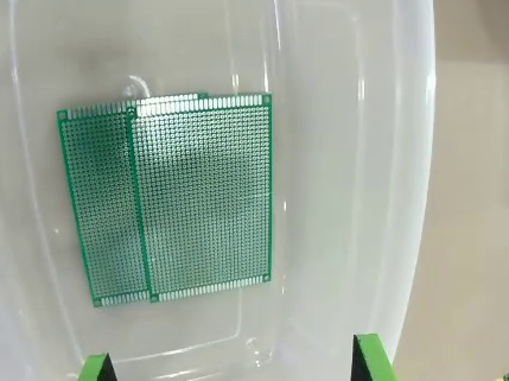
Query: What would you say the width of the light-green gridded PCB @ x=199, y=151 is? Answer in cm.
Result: I'd estimate 8.1 cm.
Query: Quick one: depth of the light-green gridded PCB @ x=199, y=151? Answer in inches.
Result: Approximately 9.3 in.
